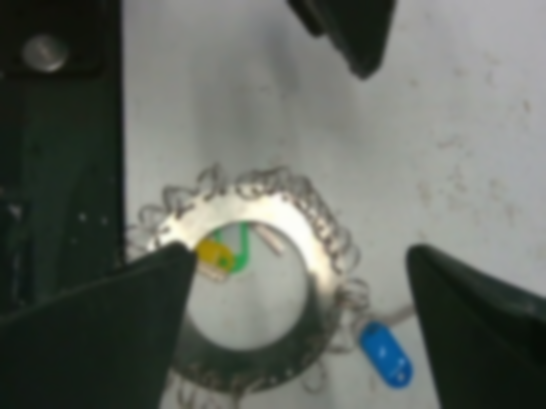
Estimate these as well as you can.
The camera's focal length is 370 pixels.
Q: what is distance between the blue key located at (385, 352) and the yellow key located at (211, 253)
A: Close to 13.7 centimeters.
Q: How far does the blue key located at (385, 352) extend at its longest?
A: That's around 5.1 centimeters.
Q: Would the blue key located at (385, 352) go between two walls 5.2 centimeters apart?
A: Yes.
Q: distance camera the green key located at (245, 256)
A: It's roughly 26.0 centimeters from the lens.
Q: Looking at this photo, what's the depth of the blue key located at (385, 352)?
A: It's about 25.2 centimeters away.
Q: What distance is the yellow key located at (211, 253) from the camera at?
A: Its depth is about 25.5 centimeters.
